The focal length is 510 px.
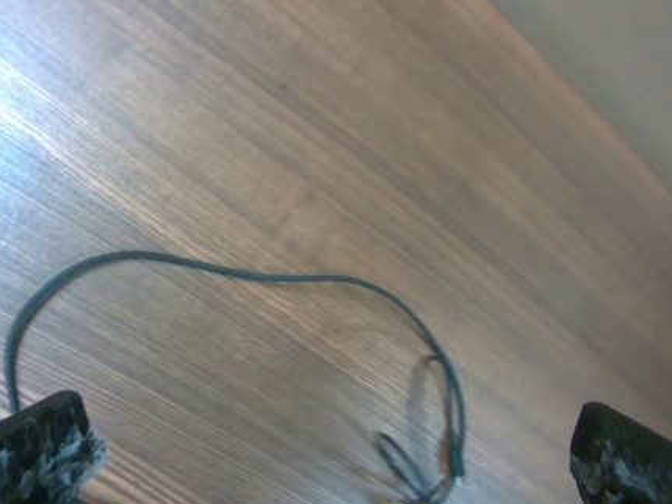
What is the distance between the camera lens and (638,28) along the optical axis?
0.463 meters

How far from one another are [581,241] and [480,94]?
0.179 meters

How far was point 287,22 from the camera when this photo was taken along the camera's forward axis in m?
0.409

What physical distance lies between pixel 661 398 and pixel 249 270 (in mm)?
451

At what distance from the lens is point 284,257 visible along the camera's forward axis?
38.1 cm

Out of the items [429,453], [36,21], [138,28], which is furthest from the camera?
[429,453]

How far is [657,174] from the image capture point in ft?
1.866

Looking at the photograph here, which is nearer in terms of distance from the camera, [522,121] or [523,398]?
[523,398]

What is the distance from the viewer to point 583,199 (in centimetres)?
51.5

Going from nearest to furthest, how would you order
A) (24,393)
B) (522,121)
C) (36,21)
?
(24,393), (36,21), (522,121)

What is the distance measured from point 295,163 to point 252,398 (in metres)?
0.177

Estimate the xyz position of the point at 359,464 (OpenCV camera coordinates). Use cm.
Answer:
(1.8, 15.9, 38.3)

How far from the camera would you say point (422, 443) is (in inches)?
15.98

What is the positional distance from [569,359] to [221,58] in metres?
0.407

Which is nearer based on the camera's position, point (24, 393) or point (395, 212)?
point (24, 393)

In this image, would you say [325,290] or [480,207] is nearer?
[325,290]

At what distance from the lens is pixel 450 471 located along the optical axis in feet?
1.354

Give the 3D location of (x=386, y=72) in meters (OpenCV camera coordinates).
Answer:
(0.044, -0.156, 0.440)

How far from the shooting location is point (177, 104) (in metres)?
0.365

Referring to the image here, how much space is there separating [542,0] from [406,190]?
0.243 m

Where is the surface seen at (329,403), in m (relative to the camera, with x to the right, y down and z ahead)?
(-0.005, 0.112, 0.380)

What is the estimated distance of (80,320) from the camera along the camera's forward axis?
322 mm

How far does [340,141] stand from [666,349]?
0.416 m
